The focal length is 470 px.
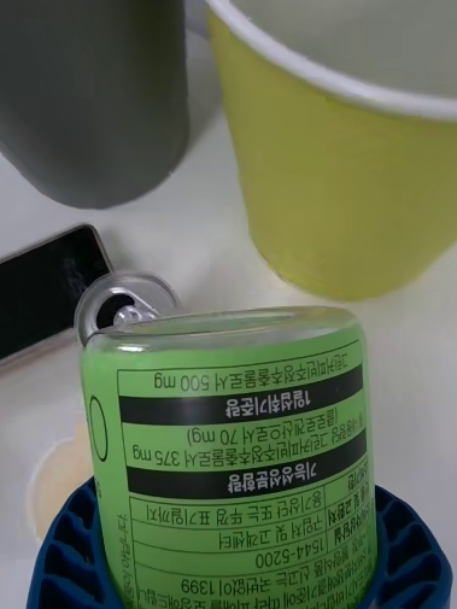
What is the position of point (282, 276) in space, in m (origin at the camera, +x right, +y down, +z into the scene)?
(0.042, -0.021, 0.366)

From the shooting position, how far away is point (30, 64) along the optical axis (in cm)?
25.5

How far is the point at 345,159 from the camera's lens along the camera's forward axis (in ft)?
0.595

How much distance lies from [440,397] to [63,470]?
27.4cm

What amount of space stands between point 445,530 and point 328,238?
0.701 feet

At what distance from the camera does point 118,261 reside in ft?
1.241

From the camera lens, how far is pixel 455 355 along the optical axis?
344 millimetres

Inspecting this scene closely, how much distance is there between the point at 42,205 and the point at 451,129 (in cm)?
33.5

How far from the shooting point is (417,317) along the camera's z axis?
0.355 m

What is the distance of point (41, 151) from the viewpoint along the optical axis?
327mm

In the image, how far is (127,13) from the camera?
0.879ft

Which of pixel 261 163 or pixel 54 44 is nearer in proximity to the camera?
pixel 261 163

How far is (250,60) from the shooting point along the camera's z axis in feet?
0.540

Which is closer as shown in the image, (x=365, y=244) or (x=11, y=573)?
(x=365, y=244)

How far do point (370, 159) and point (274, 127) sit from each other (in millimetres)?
40

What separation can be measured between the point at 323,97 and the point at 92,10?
0.528ft

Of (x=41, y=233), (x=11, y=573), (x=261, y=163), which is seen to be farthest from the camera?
(x=41, y=233)

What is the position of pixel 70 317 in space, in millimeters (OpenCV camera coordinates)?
(-108, 9, 322)

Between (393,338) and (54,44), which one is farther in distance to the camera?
(393,338)

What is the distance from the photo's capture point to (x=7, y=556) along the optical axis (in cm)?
31.0

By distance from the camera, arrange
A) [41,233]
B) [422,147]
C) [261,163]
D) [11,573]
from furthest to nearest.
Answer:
[41,233]
[11,573]
[261,163]
[422,147]

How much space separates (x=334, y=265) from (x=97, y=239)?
6.65 inches

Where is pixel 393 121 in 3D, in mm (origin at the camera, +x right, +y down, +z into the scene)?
(52, -58, 151)
